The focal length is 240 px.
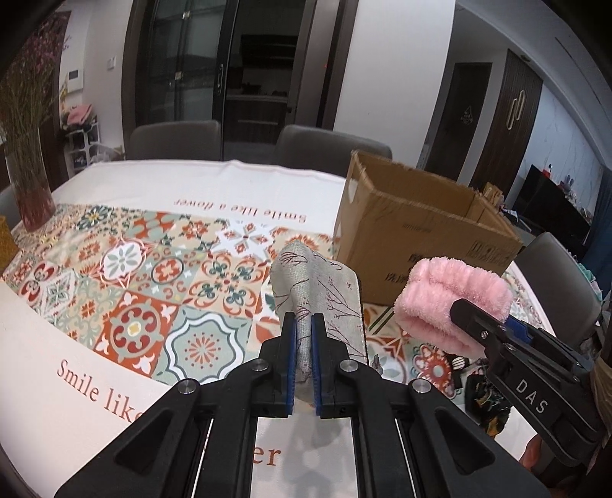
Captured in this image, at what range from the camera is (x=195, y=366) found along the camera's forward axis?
203 mm

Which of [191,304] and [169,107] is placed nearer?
[191,304]

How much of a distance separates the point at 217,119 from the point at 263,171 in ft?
3.640

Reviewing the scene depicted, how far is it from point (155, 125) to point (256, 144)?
2799mm

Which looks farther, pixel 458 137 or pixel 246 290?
pixel 458 137

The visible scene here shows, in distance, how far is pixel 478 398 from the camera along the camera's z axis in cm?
18.0

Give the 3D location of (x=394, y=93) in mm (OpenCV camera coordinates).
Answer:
(535, -983, 1052)

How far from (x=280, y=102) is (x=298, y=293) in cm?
332.6

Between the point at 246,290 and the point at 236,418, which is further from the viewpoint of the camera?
the point at 246,290

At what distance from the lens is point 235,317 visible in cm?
25.6

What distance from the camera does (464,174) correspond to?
7.080 ft

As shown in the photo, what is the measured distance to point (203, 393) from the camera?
6.5 cm

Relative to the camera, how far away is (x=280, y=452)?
15.5 centimetres

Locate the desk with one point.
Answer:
(96, 414)

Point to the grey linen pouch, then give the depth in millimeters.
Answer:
(321, 291), 153 millimeters

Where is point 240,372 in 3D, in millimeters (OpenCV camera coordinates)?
(-22, 39, 73)

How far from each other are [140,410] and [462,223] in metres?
0.372

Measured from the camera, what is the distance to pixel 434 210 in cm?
19.8

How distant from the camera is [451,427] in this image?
1.82 inches
